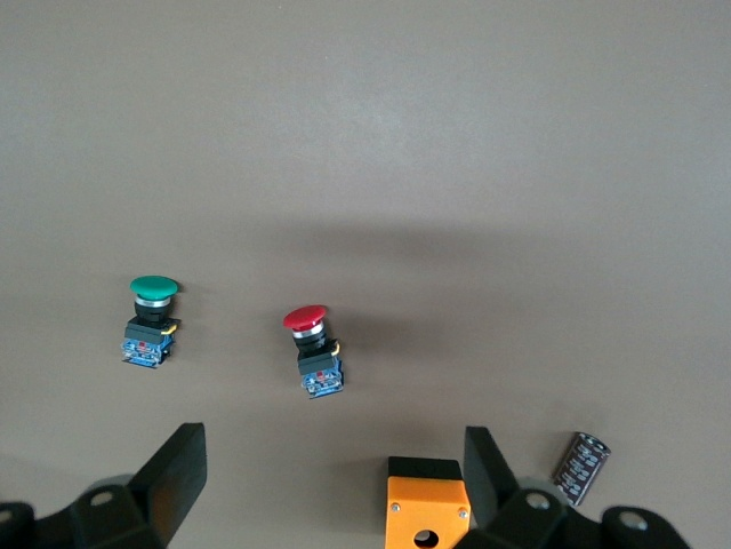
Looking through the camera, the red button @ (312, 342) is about 15.2 in away.
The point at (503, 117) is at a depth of 14.3 in.
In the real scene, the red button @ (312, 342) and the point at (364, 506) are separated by 7.8 in, point to point.
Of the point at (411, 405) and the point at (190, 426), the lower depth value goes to the point at (190, 426).
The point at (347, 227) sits 15.4 in from the camera.
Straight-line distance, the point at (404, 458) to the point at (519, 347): 6.2 in.
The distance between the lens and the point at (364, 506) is 17.9 in.
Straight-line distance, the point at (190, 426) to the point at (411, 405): 12.2 in.
